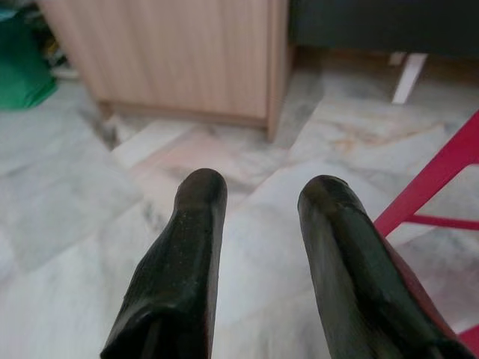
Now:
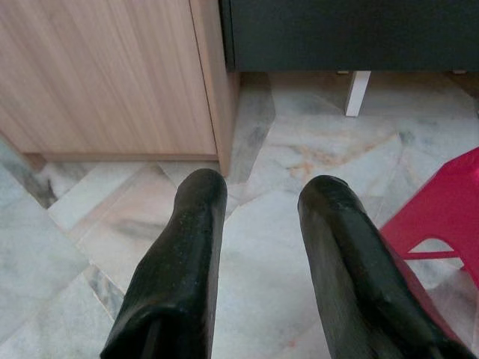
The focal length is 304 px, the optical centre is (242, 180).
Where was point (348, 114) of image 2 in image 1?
[394, 101]
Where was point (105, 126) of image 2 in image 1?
[172, 81]
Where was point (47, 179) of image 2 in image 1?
[112, 127]
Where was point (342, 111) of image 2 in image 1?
[389, 99]
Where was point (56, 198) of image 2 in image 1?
[119, 142]
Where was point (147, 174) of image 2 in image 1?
[200, 133]
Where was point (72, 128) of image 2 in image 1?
[144, 79]
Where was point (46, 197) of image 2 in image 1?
[111, 142]
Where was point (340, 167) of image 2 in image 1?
[380, 147]
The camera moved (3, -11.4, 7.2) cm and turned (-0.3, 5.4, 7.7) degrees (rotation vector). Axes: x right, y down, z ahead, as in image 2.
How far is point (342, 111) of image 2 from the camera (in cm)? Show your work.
Match in image 1: (389, 99)
Lens distortion: small
Corrected for the turn = (389, 99) rotated by (0.3, -5.4, -7.7) degrees = (344, 84)
Shift in y = 84 − 111 = -27 px
Pixels from centre = 84 − 180 = -96 px
Depth = (focal length × move down − pixels from centre × move ahead) ÷ shift = (304 × (-11.4) − (-96) × 7.2) ÷ (-27) = (-3465.6 − (-691.2)) ÷ (-27) = -2774.4 ÷ (-27) = 102.8 cm
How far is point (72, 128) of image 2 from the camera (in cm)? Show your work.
Match in image 1: (144, 79)
Lens distortion: small
Corrected for the turn = (144, 79) rotated by (0.3, -5.4, -7.7) degrees = (98, 90)
Shift in y = 90 − 128 = -38 px
Pixels from centre = 90 − 180 = -90 px
Depth = (focal length × move down − pixels from centre × move ahead) ÷ shift = (304 × (-11.4) − (-90) × 7.2) ÷ (-38) = (-3465.6 − (-648)) ÷ (-38) = -2817.6 ÷ (-38) = 74.1 cm
